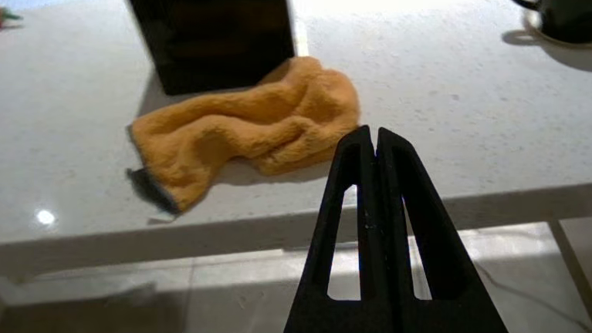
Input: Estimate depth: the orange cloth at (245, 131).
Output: I'd estimate 370 millimetres.
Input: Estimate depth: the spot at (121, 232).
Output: I'd estimate 357 millimetres.
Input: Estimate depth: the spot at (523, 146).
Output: I'd estimate 370 millimetres.
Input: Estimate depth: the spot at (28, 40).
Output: I'd estimate 600 millimetres.
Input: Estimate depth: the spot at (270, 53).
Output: I'd estimate 448 millimetres.
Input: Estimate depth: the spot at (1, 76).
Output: I'd estimate 546 millimetres.
